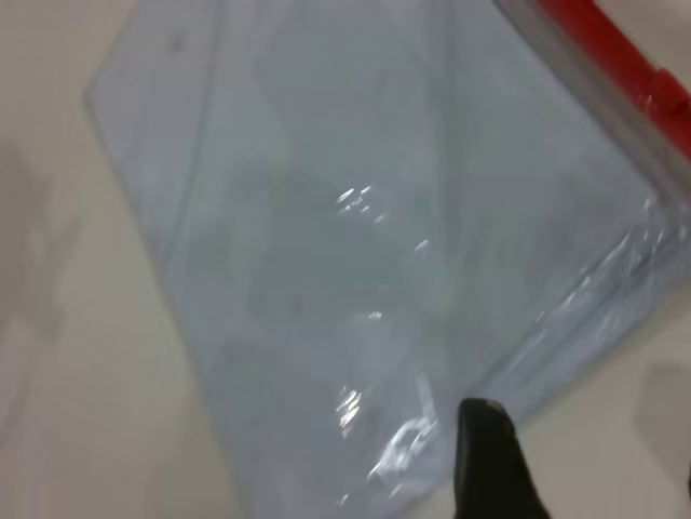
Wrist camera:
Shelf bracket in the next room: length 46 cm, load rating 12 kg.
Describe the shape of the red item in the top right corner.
Long and narrow
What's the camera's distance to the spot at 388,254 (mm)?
246 mm
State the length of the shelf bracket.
46 cm
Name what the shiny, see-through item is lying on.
A pale, cream-coloured surface
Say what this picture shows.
A blurry close-up of a clear plastic bag with something grey-blue inside, lying on a pale surface, with a red item at the top right and a black gripper tip at the bottom.
